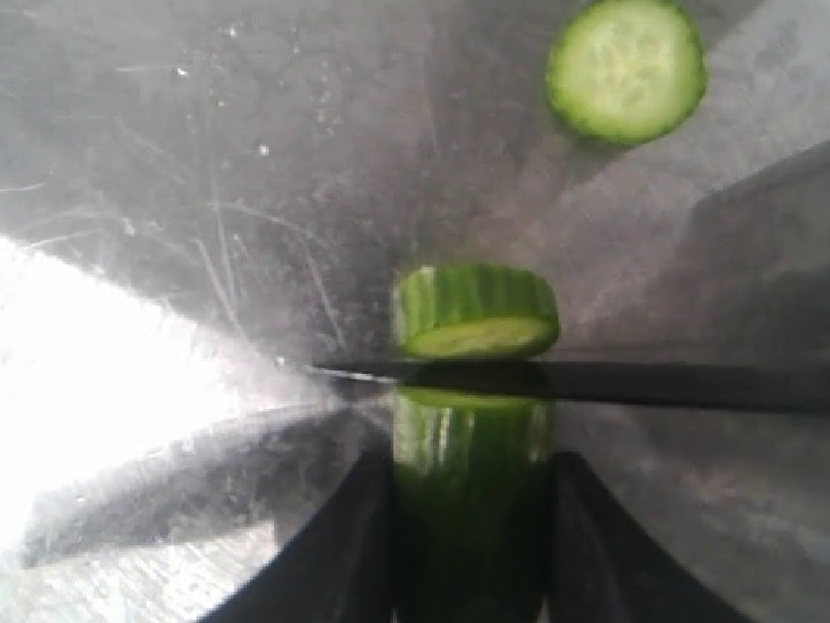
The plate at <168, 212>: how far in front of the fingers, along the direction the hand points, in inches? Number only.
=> 0.4
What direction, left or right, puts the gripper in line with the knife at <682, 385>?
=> right
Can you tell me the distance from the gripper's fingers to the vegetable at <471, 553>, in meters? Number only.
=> 0.019
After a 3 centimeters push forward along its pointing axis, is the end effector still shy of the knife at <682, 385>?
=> no
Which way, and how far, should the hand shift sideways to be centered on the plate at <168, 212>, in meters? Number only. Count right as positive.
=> -0.047
